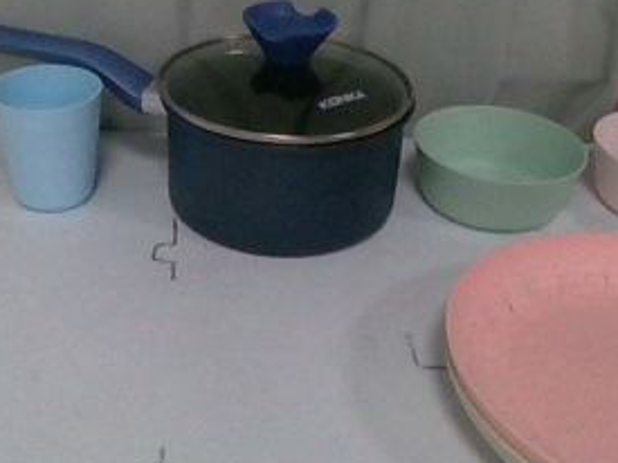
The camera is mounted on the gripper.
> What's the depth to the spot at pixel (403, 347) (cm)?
52.0
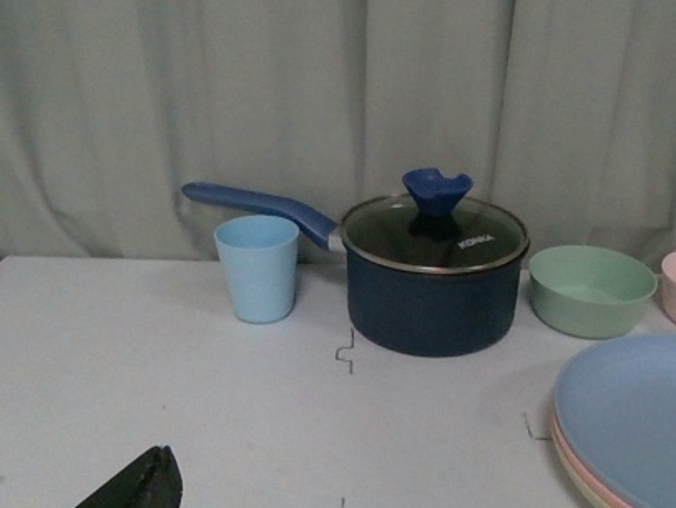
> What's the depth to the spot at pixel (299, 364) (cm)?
56.8
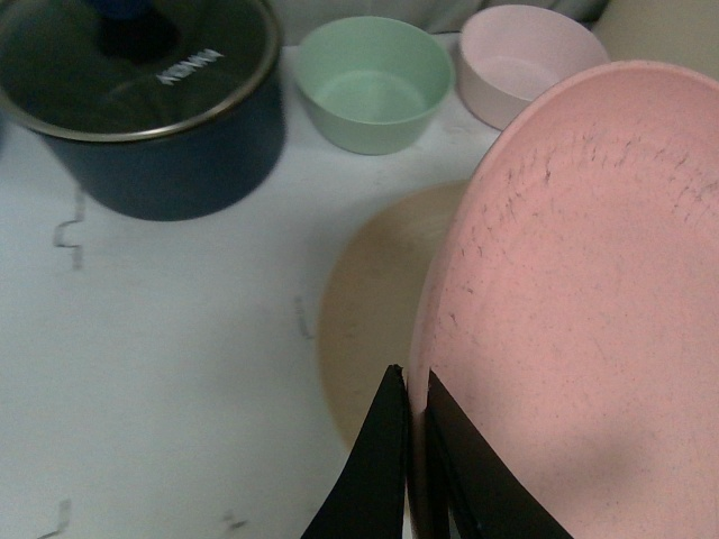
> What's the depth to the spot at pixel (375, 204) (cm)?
32.6
